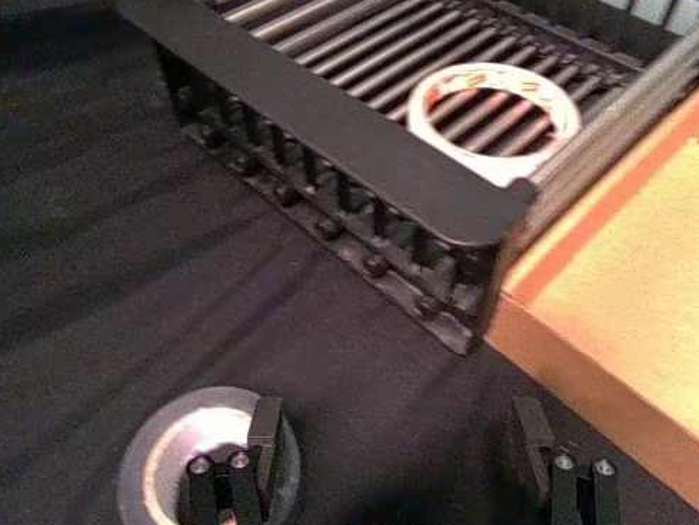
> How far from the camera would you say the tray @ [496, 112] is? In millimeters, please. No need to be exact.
Maybe 330 millimeters.
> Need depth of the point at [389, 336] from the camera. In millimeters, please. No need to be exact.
248 millimeters or so.
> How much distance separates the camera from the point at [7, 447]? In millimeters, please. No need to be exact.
Depth: 224 millimeters.
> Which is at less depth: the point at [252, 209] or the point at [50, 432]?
Should be the point at [50, 432].
